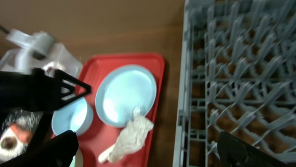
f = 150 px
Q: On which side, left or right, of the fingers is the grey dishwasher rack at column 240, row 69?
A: right
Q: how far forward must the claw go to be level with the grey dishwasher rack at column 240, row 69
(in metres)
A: about 0.213 metres
